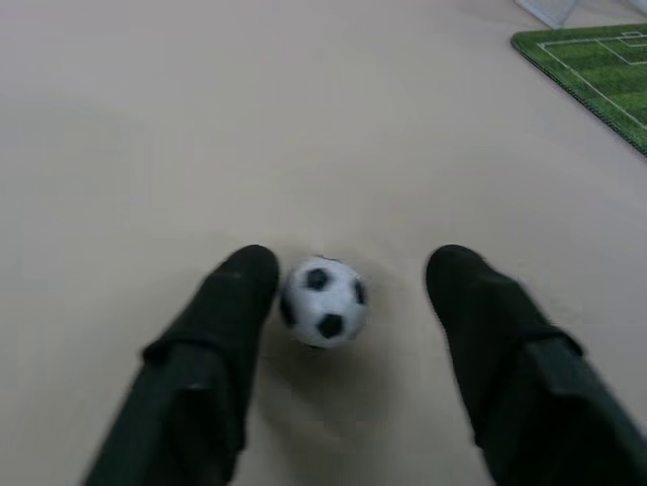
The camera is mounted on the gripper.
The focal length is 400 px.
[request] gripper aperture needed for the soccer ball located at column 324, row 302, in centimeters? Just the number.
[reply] 2.3
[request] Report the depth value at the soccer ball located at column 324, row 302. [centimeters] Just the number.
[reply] 9.1
